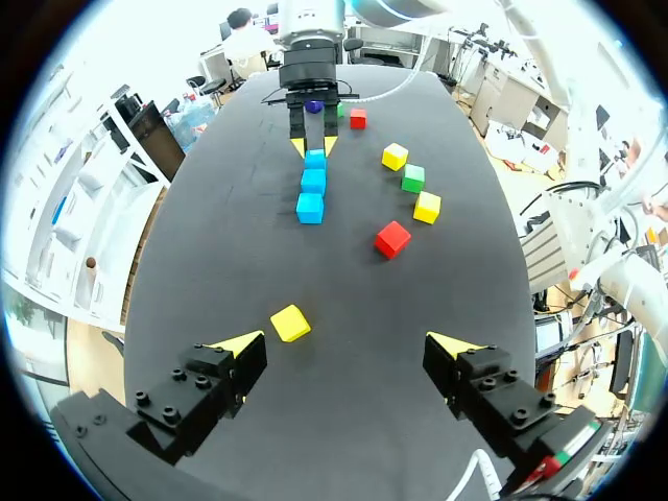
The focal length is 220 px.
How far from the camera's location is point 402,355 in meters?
0.230

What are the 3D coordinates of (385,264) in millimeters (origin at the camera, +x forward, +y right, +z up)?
(276, 53, -12)

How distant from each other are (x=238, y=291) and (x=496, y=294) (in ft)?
1.162

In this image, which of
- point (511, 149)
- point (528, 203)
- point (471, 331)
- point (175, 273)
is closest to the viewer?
point (471, 331)

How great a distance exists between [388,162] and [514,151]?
1.929 m

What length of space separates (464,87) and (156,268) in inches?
118.67

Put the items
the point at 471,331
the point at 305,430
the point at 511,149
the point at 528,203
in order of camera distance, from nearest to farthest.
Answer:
1. the point at 305,430
2. the point at 471,331
3. the point at 528,203
4. the point at 511,149

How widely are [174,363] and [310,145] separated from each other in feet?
1.413

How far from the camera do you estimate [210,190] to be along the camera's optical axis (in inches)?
13.13

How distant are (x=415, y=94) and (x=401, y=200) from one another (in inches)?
16.19

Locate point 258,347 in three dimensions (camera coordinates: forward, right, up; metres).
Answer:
(0.101, -0.044, -0.047)

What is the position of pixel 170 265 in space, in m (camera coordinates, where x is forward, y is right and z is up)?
(0.277, -0.284, -0.017)

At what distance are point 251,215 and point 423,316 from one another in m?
0.279

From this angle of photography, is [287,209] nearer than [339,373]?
No

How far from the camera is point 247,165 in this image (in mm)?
353

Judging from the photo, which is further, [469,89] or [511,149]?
[469,89]

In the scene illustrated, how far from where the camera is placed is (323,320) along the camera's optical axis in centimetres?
24.9

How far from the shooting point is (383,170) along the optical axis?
33.9 centimetres

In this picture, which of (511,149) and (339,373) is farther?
(511,149)

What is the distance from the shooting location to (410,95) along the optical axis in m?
0.461

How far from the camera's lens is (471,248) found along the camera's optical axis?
28.2 cm

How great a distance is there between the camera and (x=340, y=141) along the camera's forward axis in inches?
14.59

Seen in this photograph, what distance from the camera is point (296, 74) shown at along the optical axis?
0.655ft
